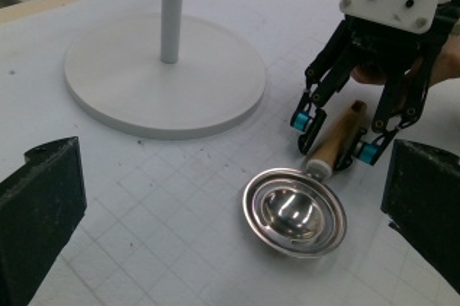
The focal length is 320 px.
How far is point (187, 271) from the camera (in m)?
0.20
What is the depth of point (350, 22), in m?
0.23
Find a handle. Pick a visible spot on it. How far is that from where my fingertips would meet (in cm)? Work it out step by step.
Where the fingertips would meet: pixel (228, 154), depth ≈ 11.4 cm
Handle: pixel (335, 144), depth ≈ 26.5 cm
Forward = object depth − fingertip depth = 26.5 − 11.4 = 15.1 cm
Right of the fingertips ≈ 10.3 cm
Down from the fingertips ≈ 0.2 cm
Straight-line distance = √(forward² + right² + down²) = √(15.1² + 10.3² + 0.2²) = 18.3 cm
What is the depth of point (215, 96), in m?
0.30
